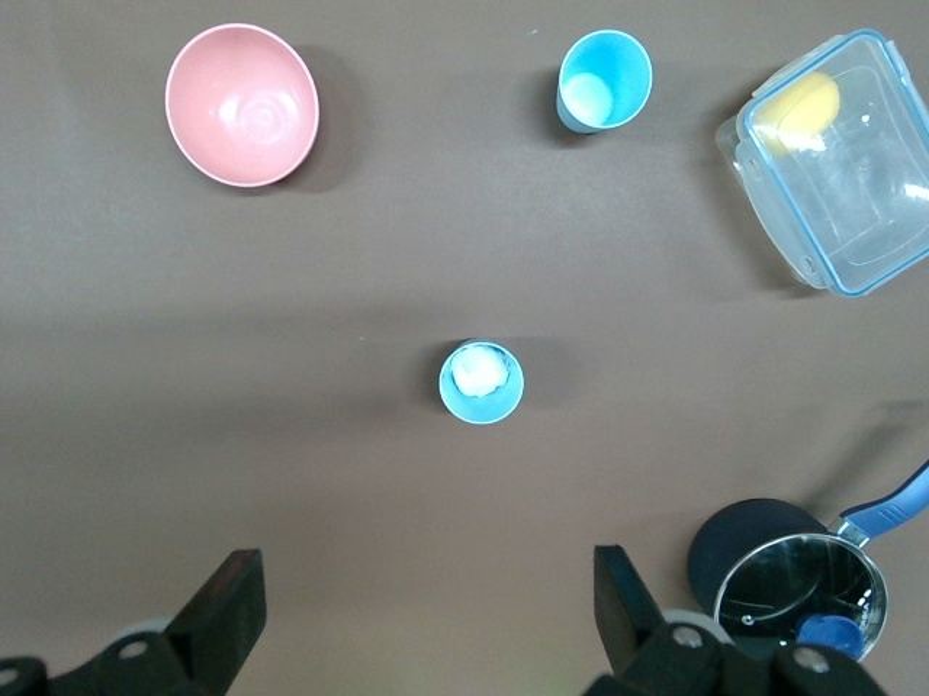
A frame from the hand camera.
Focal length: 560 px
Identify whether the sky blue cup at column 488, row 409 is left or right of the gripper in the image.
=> Right, as far as I can tell.
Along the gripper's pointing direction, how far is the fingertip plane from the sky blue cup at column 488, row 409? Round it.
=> 0.38 m forward.
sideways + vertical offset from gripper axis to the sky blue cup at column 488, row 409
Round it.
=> Go 0.03 m right and 0.04 m down.
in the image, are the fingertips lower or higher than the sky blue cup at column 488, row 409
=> The fingertips are lower in the image.
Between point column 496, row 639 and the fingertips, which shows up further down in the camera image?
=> In the camera image, point column 496, row 639 appears further down.
